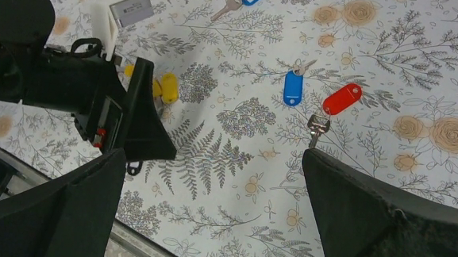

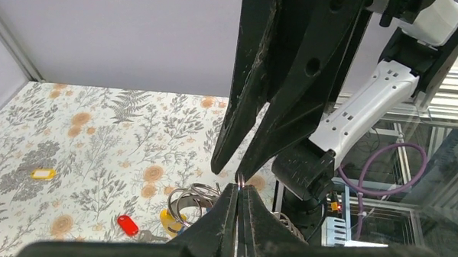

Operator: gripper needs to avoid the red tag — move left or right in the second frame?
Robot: Right.
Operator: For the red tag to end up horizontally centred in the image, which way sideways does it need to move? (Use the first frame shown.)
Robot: Left.
